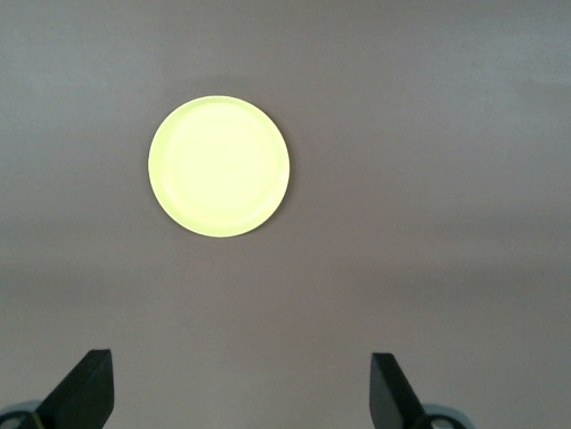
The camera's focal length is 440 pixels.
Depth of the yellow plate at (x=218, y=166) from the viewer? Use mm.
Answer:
584 millimeters
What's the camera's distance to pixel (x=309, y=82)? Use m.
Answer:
0.568 meters
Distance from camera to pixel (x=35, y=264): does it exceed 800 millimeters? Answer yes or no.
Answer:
no
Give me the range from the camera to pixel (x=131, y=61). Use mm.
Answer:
564 millimeters
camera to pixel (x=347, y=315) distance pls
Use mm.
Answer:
628 millimeters
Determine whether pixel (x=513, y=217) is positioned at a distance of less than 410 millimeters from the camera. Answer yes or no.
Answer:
no
